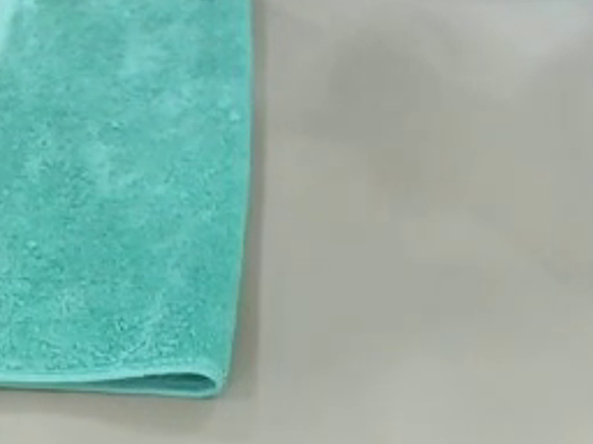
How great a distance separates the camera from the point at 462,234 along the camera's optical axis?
1.475ft

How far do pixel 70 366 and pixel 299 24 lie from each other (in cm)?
28.4

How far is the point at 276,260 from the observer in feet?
1.405

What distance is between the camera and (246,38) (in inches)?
20.85

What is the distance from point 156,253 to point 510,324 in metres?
0.183

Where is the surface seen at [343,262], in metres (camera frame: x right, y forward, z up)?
(0.025, 0.431, -0.020)

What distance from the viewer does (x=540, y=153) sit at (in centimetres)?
49.3

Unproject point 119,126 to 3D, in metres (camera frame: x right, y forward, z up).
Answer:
(-0.100, 0.477, 0.057)

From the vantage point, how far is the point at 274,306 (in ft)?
1.348

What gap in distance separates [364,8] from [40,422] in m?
0.353

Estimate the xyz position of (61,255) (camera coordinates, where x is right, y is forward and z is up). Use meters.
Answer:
(-0.118, 0.414, -0.016)

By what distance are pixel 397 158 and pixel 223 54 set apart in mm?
129

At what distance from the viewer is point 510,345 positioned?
0.409 metres

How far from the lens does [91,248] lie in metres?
0.418

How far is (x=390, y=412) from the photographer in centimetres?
38.0

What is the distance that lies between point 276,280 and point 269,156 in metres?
0.085

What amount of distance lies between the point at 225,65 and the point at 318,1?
0.318 ft

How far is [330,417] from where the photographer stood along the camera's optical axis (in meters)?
0.376
